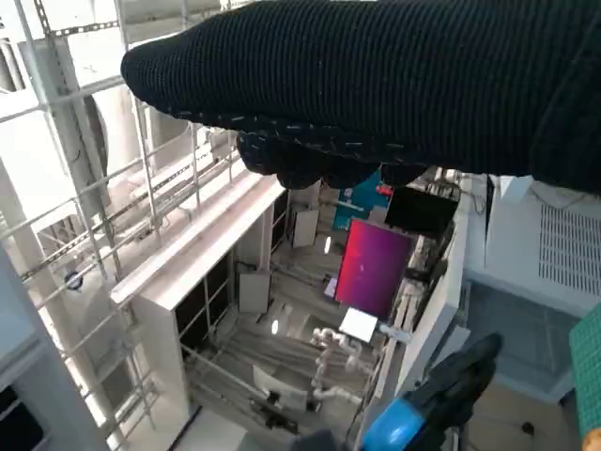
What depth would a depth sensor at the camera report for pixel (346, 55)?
6.1 cm
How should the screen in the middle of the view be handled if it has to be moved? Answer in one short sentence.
Hold it by its edges and avoid pressing on the display.
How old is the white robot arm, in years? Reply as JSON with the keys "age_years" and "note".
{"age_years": null, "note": "The photo can't show how old it is."}
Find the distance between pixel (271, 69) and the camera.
6.5 cm
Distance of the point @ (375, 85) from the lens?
6.0 cm
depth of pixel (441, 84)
5.7 cm
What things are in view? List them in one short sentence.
There is black ribbed fabric, a wire grid, a lit screen, white jointed equipment, white panels and a green surface at the edge.
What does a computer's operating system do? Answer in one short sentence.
It manages the computer's hardware and lets other programs run.
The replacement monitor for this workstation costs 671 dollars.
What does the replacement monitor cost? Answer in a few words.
671 dollars
